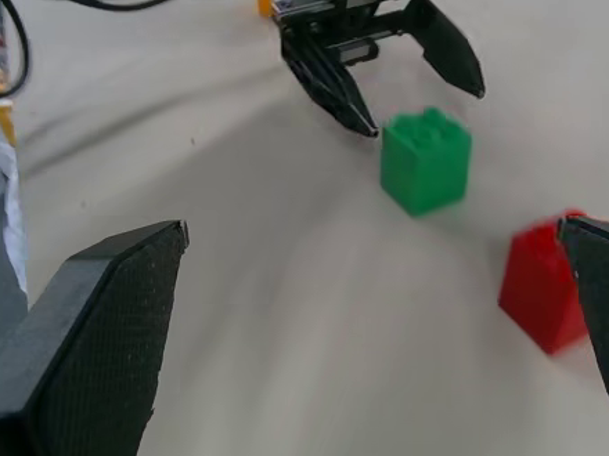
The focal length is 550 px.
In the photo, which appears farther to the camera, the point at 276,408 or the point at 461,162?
the point at 461,162

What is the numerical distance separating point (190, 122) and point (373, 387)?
0.673ft

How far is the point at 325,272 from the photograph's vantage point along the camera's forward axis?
0.760 ft

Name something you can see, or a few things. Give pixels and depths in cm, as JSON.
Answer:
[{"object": "red cube", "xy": [544, 283], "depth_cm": 18.1}]

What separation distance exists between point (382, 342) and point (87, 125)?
0.23 meters

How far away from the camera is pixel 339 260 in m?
0.24

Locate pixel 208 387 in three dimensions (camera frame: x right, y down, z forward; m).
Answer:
(-0.033, 0.055, 0.196)

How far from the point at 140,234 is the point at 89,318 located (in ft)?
0.09

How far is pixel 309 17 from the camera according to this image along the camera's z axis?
28.6cm

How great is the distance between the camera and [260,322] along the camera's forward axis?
0.21 m

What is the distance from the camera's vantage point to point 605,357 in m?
0.09

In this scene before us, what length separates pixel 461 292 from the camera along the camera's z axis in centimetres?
21.8

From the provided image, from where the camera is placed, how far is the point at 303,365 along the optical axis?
7.83 inches

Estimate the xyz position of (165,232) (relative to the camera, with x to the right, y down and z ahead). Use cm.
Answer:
(-2.4, 0.1, 9.7)

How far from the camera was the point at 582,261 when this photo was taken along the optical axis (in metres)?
0.09

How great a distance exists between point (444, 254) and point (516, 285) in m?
0.04

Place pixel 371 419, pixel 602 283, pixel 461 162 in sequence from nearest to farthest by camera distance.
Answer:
pixel 602 283 < pixel 371 419 < pixel 461 162

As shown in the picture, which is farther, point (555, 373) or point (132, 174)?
point (132, 174)
